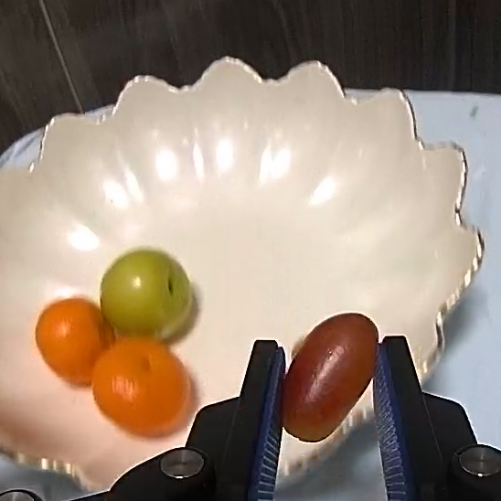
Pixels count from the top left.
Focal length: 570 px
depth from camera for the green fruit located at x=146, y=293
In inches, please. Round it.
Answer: It's 10 inches away.
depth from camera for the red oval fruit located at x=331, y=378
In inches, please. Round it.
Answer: It's 4 inches away.
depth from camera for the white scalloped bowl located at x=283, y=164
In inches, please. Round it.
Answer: It's 14 inches away.
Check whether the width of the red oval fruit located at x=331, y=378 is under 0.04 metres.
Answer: Yes.
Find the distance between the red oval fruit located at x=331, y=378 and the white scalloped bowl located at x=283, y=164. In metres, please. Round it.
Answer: approx 0.26 metres
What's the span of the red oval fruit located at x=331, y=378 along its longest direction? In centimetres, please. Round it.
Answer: 3 centimetres end to end.
